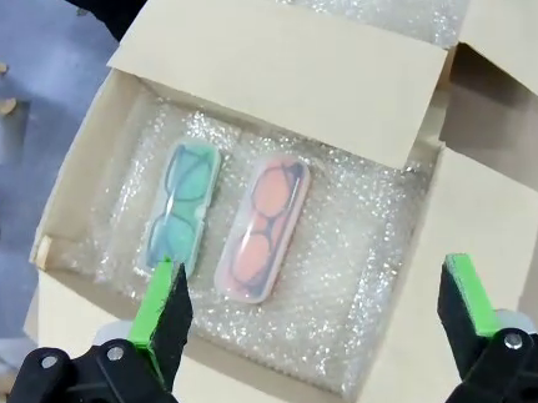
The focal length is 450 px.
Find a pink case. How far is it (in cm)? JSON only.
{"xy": [264, 225], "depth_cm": 49.1}
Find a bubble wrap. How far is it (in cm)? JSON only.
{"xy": [313, 331], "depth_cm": 44.4}
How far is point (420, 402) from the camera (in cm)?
31.8
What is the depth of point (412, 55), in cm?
41.9
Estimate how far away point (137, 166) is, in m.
0.547
